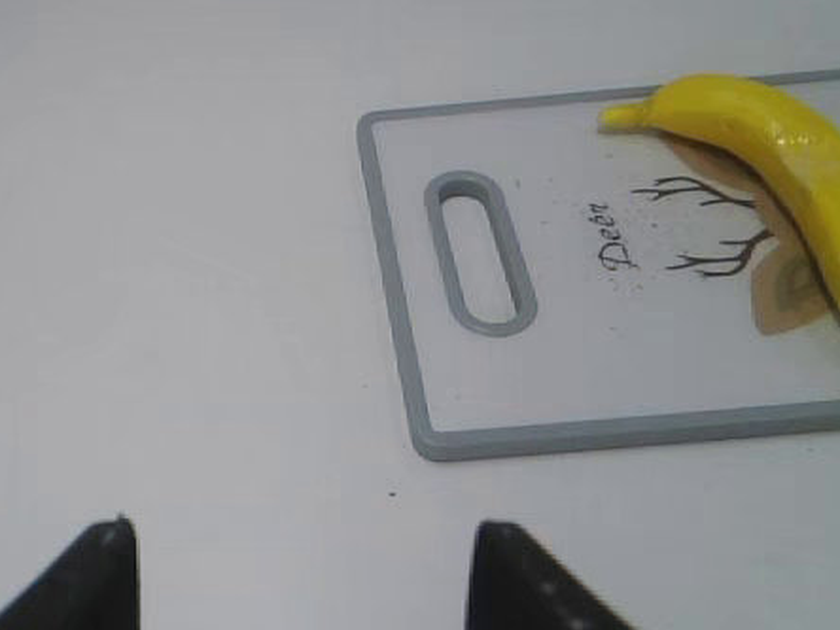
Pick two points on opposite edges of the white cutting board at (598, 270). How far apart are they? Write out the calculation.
Real size ≈ 19.7 cm
Opposite edges: (386, 289), (802, 252)
Apparent size = √((802 − 386)² + (289 − 252)²) = 418 px
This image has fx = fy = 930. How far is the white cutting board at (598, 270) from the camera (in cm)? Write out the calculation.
Distance from the camera = focal length × real size / apparent size = 930 × 19.7 / 418 = 43.8 cm
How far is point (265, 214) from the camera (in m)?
0.49
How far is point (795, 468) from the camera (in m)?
0.38
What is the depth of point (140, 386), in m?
0.42
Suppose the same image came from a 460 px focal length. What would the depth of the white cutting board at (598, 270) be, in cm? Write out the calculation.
Distance from the camera = focal length × real size / apparent size = 460 × 19.7 / 418 = 21.7 cm
